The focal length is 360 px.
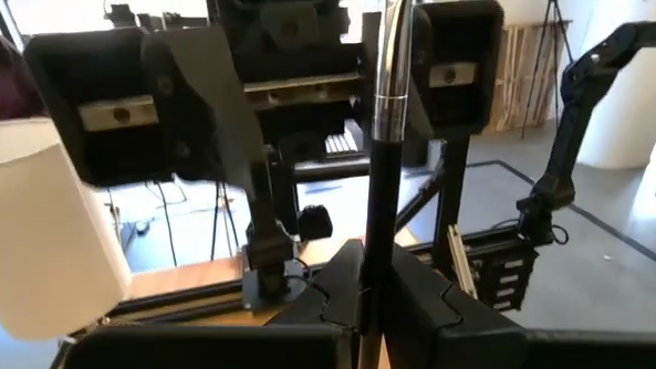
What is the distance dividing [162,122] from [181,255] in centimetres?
223.1

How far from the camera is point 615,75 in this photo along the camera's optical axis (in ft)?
1.83

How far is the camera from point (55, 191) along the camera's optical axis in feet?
1.33

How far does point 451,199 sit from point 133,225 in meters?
2.35

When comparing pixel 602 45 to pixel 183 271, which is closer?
pixel 602 45

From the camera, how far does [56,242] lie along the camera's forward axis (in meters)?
0.42

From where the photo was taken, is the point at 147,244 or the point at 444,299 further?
the point at 147,244

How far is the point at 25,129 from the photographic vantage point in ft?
1.44

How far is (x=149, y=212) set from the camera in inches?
102.06

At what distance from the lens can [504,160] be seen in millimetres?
3120

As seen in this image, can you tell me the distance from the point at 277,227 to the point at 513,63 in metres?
3.57

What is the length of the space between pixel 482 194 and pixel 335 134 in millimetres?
2757

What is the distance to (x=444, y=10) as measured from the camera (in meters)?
0.15

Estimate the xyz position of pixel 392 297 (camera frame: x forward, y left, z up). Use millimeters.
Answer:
(80, -14, -25)

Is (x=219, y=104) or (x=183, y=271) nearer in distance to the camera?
(x=219, y=104)

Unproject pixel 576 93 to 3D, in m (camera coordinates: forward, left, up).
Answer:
(0.596, -0.421, 0.154)

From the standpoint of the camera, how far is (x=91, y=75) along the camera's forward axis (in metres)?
0.14
